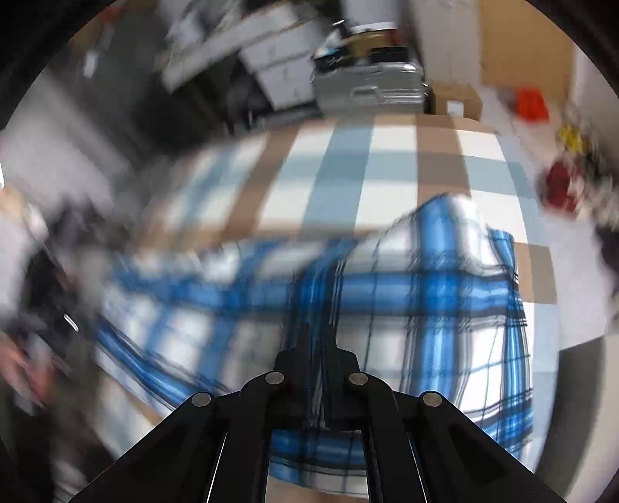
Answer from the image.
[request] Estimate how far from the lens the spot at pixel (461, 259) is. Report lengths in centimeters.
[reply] Around 15.9 cm.
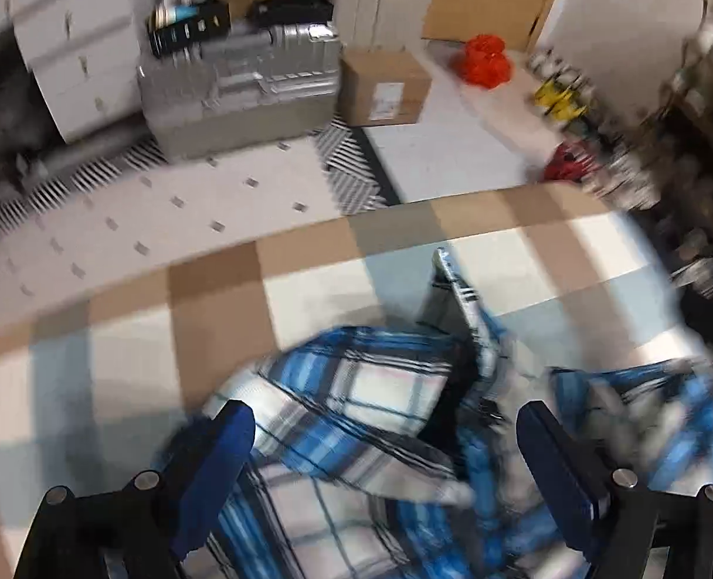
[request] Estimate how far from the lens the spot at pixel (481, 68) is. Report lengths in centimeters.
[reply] Around 118.1 cm.
